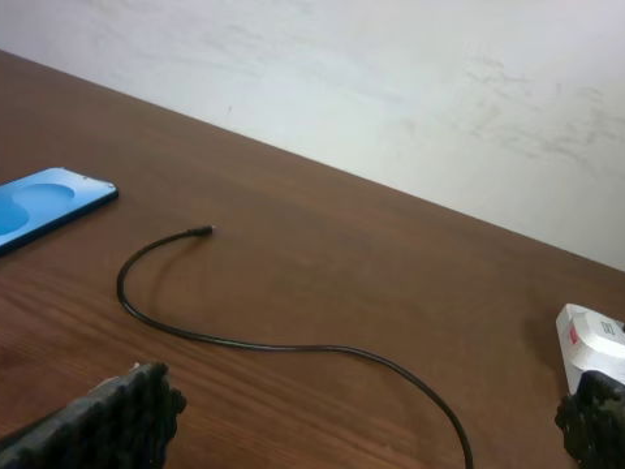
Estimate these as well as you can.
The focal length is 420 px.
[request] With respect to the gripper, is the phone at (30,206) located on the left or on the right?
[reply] left
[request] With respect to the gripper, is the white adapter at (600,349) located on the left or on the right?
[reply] right
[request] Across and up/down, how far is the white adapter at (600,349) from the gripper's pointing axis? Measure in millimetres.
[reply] right: 182 mm; down: 157 mm
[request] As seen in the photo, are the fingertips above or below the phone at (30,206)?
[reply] below
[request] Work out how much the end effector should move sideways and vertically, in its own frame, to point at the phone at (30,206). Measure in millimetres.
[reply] left: 304 mm; down: 60 mm
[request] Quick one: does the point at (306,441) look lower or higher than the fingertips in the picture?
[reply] lower
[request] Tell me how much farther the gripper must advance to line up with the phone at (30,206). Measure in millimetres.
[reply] about 269 mm
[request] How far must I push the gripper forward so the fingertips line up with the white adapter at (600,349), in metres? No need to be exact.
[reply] about 0.20 m
